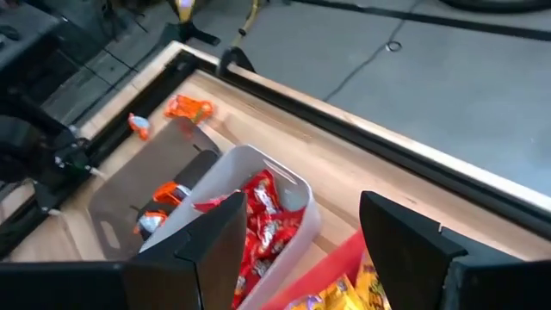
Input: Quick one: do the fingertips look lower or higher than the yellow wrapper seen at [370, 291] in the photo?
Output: Higher
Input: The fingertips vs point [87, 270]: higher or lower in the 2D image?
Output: Higher
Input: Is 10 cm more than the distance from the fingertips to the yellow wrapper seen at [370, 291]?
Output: No
